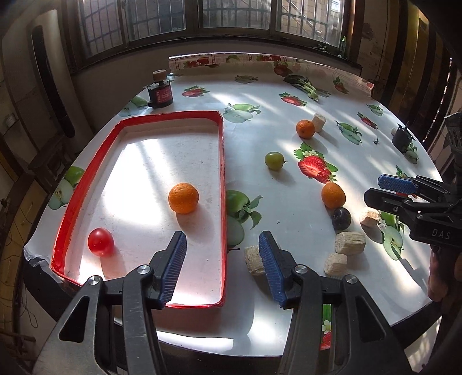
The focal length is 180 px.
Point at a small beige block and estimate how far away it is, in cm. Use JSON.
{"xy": [348, 242], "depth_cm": 15.3}
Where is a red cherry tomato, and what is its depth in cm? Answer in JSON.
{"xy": [100, 238], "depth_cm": 15.2}
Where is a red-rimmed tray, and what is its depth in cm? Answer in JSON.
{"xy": [148, 154], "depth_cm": 27.1}
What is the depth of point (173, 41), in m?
0.999
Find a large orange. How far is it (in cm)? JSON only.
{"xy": [183, 196], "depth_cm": 18.8}
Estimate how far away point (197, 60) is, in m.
0.479
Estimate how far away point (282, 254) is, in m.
0.088
